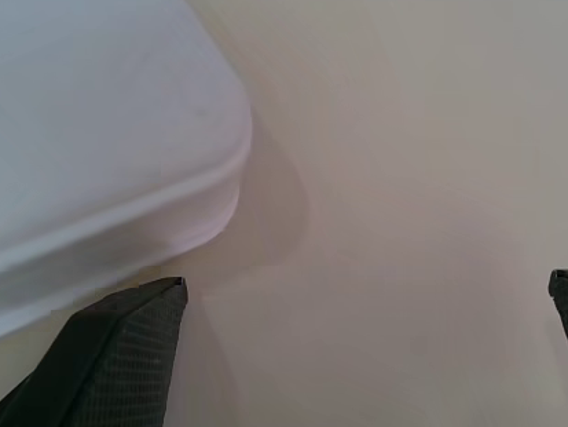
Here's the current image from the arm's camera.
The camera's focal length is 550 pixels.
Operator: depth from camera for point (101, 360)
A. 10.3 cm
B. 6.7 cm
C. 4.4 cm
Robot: B. 6.7 cm
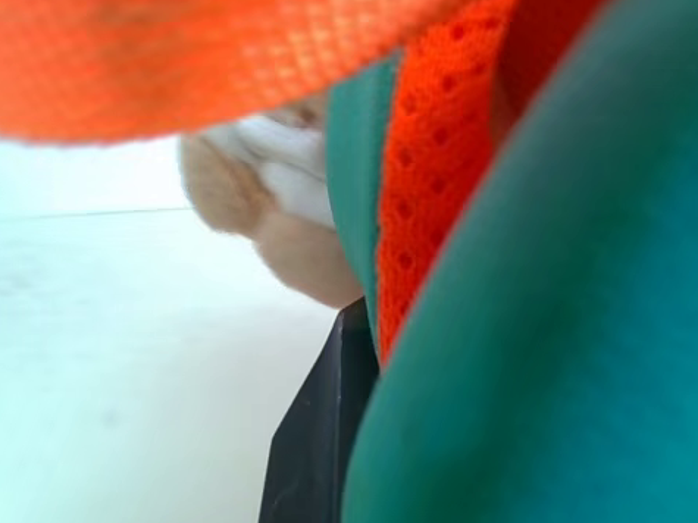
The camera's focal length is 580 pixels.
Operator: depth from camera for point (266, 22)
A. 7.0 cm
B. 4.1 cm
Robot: A. 7.0 cm
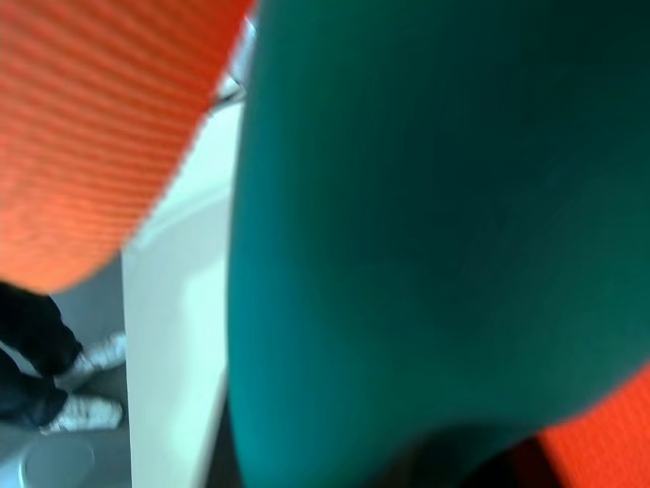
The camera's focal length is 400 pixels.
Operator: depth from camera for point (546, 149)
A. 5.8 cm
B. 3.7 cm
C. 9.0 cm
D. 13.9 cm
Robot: A. 5.8 cm
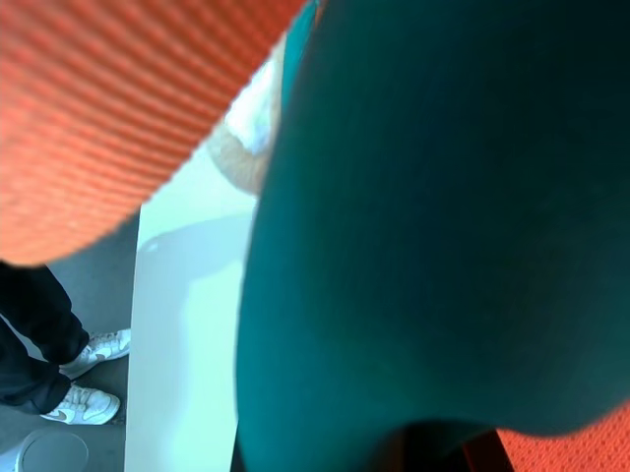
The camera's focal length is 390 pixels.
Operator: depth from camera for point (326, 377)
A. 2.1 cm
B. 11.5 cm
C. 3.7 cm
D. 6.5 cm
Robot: D. 6.5 cm
